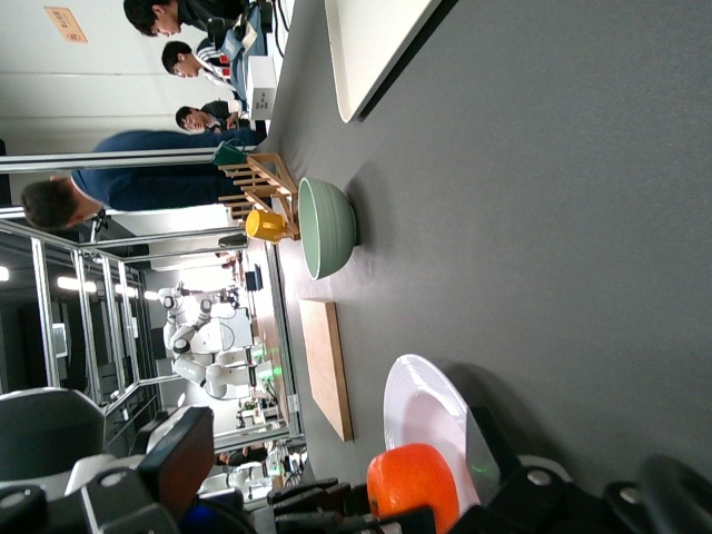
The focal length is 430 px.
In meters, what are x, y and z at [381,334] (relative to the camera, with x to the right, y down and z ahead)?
(0.025, 0.077, 0.507)

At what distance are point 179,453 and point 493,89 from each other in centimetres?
23.9

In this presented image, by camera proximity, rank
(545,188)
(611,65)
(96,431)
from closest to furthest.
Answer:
(611,65)
(545,188)
(96,431)

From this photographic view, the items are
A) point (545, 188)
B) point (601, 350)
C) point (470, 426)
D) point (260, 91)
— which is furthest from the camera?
point (260, 91)

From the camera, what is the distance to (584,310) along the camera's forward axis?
203 mm

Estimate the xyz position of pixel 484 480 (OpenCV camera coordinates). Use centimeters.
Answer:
(3.6, 6.2, 12.5)

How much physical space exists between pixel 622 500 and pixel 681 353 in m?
0.093

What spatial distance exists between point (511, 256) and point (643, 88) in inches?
4.35

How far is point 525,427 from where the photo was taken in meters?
0.259

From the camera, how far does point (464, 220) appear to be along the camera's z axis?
298 mm

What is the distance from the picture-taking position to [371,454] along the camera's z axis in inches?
24.61

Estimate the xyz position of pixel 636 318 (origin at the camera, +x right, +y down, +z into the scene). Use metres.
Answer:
(0.114, 0.021, 0.176)

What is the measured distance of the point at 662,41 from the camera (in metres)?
0.153

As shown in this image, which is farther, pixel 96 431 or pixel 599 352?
pixel 96 431

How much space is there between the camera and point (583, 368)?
0.208 metres

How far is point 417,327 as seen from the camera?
0.400 meters

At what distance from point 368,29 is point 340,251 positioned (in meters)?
0.244

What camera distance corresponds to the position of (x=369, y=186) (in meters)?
0.480

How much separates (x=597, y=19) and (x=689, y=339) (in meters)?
0.133

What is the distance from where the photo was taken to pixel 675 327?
6.33 inches

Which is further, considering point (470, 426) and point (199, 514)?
point (199, 514)

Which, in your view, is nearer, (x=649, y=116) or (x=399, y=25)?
(x=649, y=116)

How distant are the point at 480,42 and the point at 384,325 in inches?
12.37
